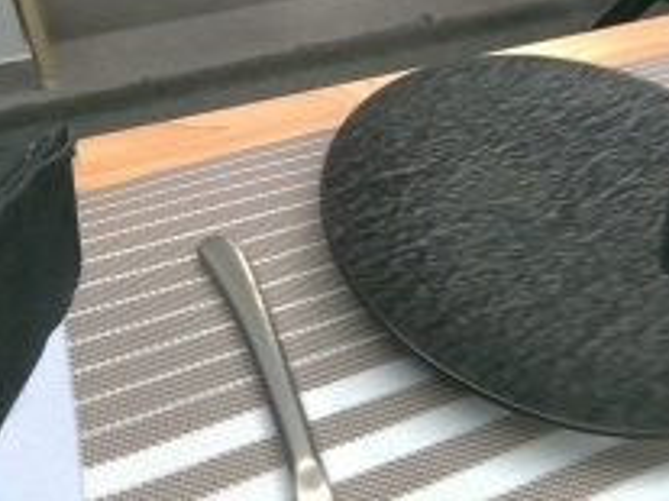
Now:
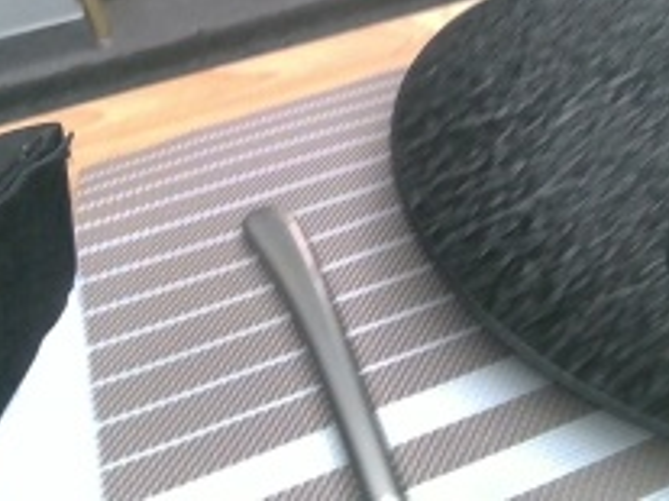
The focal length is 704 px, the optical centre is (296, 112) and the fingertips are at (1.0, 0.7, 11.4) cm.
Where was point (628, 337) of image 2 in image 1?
[490, 341]
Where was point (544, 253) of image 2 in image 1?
[434, 278]
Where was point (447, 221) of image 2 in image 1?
[361, 251]
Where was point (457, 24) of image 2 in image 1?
[379, 95]
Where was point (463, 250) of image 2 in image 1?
[371, 273]
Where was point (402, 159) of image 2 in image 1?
[328, 202]
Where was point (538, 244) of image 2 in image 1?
[430, 270]
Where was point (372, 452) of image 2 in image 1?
[295, 424]
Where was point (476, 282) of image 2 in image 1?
[380, 297]
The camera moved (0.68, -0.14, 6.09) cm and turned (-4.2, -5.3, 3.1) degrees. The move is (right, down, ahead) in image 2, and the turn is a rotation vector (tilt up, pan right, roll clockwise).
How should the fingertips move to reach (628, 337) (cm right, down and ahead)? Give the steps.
Same point in image 1: (490, 341)
Lens distortion: small
Without the rotation = (490, 341) rotated by (4.2, 5.3, -3.1) degrees = (568, 279)
Parallax in x = 568 - 628 = -60 px
Pixels from centre = 568 - 296 = 272 px
Depth = (focal length × move right - pixels from centre × move ahead) / parallax = (704 × 0.68 - 272 × 6.09) / (-60) = (478.72 - 1656.48) / (-60) = -1177.76 / (-60) = 19.6 cm
Right of the camera ≈ 9.4 cm
Down from the camera ≈ 6.4 cm
From the fingertips = (right, down, depth) - fingertips = (9.4, 6.4, 19.6) - (1.0, 0.7, 11.4) = (8.4, 5.7, 8.2) cm
Would the fingertips close on that exact spot? no
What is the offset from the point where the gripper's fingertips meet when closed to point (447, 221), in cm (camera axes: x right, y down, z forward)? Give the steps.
Same point in image 1: (361, 251)
Lens distortion: small
Without the rotation = (361, 251) rotated by (4.2, 5.3, -3.1) degrees = (432, 194)
Parallax in y = 194 - 221 = -27 px
Pixels from centre = 194 - 112 = 82 px
Depth = (focal length × move down - pixels from centre × move ahead) / parallax = (704 × (-0.14) - 82 × 6.09) / (-27) = (-98.56 - 499.38) / (-27) = -597.94 / (-27) = 22.1 cm
Right of the camera = (x - centre x) × depth / focal length = (447 - 296) × 22.1 / 704 = 4.7 cm
Down from the camera = (y - centre y) × depth / focal length = (221 - 112) × 22.1 / 704 = 3.4 cm
From the fingertips = (right, down, depth) - fingertips = (4.7, 3.4, 22.1) - (1.0, 0.7, 11.4) = (3.7, 2.7, 10.7) cm
Would the fingertips close on that exact spot? no
